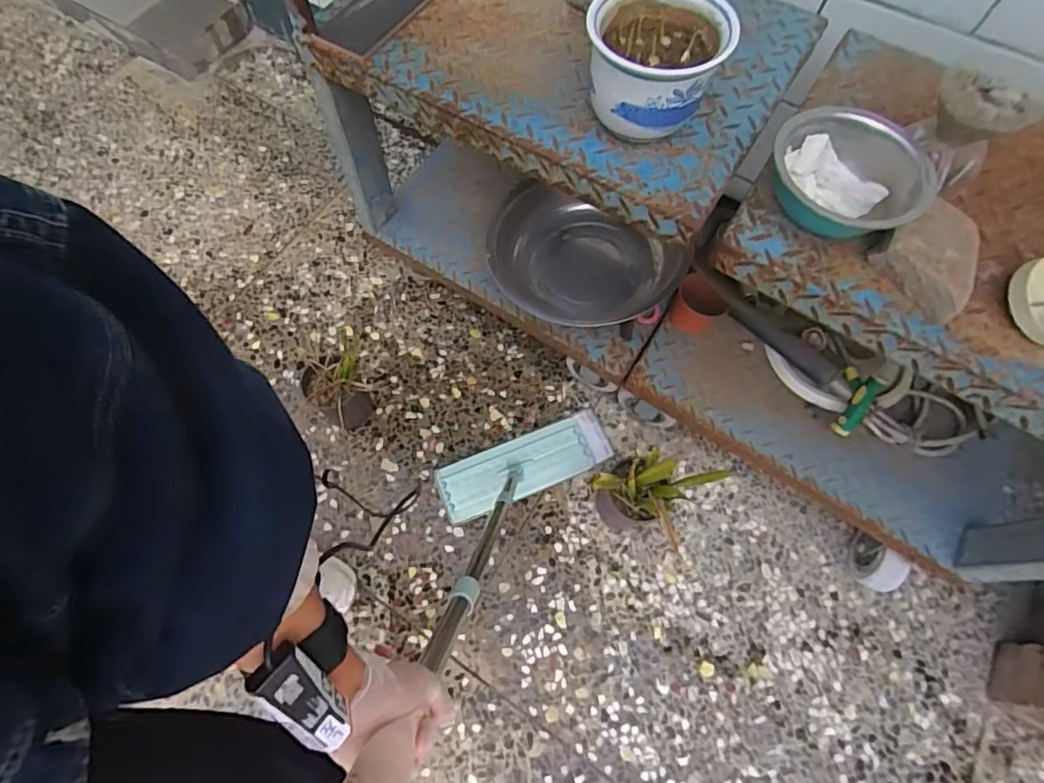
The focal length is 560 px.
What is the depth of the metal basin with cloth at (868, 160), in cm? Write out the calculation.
Endpoints: (772, 172), (937, 173)
Real size ≈ 19.2 cm
Size in pixels = √((937 - 772)² + (173 - 172)²) = 165 px
Distance = focal length × real size / size in pixels = 560 × 19.2 / 165 = 65.2 cm
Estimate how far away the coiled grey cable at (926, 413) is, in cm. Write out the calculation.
Endpoints: (885, 388), (981, 438)
Real size ≈ 19.7 cm
Size in pixels = √((981 - 885)² + (438 - 388)²) = 108 px
Distance = focal length × real size / size in pixels = 560 × 19.7 / 108 = 102.1 cm
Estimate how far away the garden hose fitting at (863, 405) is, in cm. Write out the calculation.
Endpoints: (857, 368), (840, 436)
Real size ≈ 12.2 cm
Size in pixels = √((857 - 840)² + (436 - 368)²) = 70 px
Distance = focal length × real size / size in pixels = 560 × 12.2 / 70 = 97.6 cm
